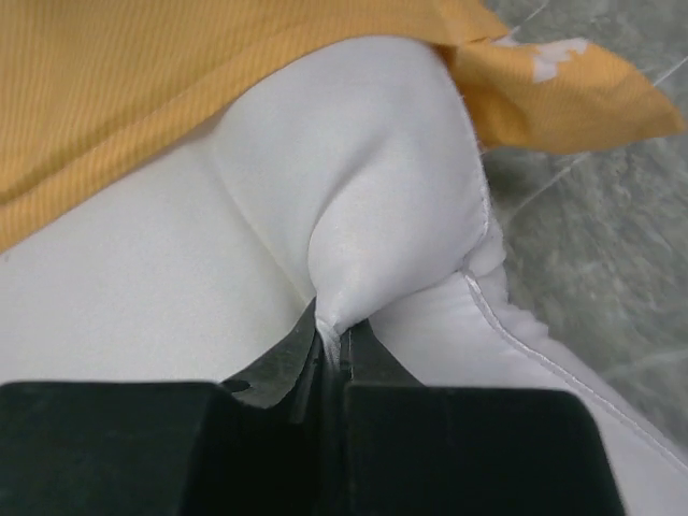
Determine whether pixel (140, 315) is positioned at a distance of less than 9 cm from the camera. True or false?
false

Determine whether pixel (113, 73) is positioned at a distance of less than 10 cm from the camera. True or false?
false

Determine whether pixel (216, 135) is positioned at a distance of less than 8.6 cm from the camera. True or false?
false

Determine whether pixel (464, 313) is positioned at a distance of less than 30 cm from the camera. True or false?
true

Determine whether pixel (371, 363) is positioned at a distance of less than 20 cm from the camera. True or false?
true

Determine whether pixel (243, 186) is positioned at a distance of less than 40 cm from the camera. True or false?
true

